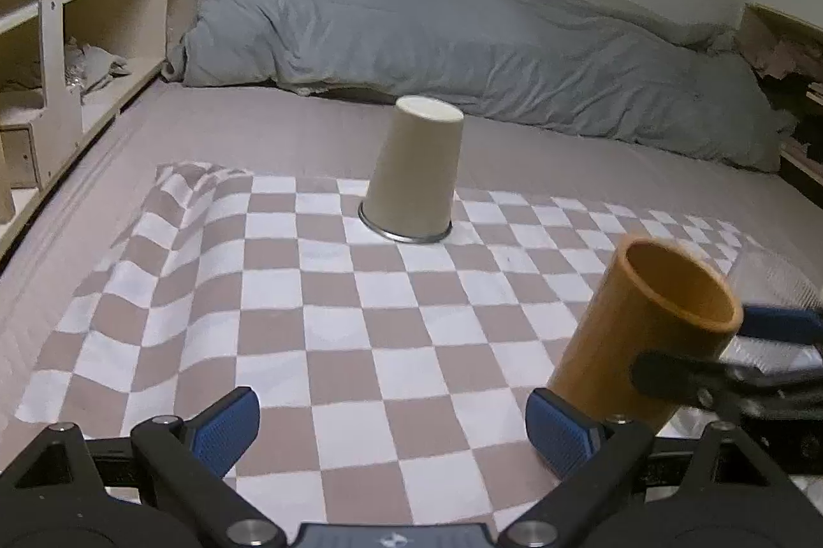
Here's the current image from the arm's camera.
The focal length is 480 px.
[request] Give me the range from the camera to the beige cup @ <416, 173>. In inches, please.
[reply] 14.6 in
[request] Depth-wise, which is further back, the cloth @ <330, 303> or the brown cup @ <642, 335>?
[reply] the cloth
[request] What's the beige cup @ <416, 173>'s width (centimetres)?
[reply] 6.8 cm
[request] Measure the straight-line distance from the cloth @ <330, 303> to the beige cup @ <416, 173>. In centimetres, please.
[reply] 13.1 cm
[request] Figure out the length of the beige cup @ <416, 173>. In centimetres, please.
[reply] 12.3 cm
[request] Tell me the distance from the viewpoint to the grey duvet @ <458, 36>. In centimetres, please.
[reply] 95.3 cm
